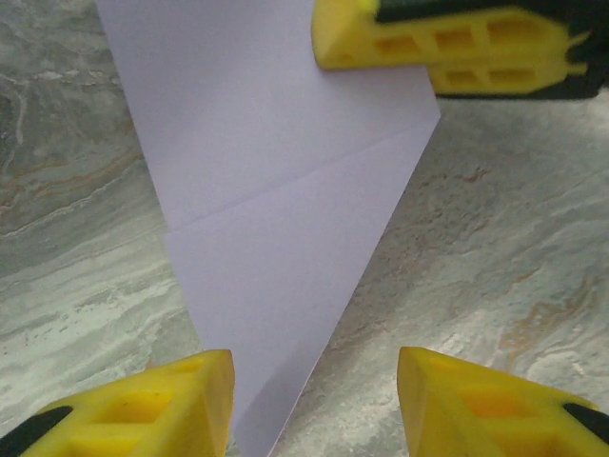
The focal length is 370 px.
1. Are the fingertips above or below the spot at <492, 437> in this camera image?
above
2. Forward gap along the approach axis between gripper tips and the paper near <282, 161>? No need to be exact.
0.04 m
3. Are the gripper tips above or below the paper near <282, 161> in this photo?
below
